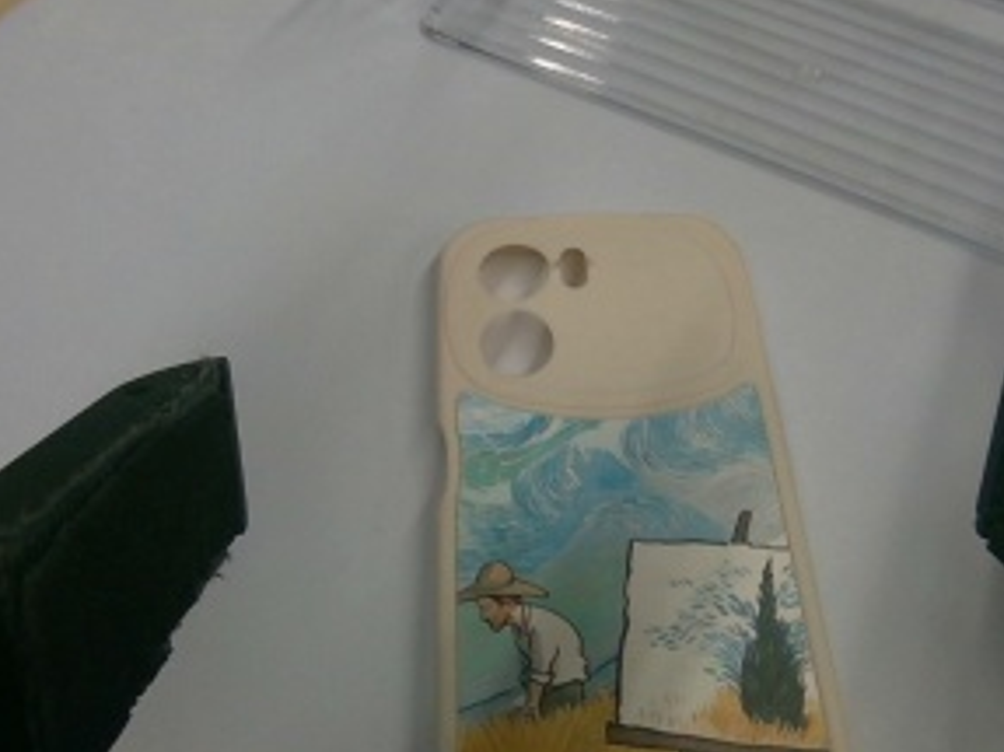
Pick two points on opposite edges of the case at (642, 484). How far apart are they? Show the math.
Physical size ≈ 8.0 cm
Edge pixels: (446, 484), (792, 484)
Size in the image = 792 - 446 = 346 px
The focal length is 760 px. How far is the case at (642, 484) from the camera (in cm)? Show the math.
Distance = focal length * physical size / size in the image = 760 * 8.0 / 346 = 17.6 cm
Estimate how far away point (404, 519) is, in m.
0.178
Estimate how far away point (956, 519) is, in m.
0.184
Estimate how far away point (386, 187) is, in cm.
22.4
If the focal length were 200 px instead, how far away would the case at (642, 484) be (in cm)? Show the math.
Distance = focal length * physical size / size in the image = 200 * 8.0 / 346 = 4.6 cm
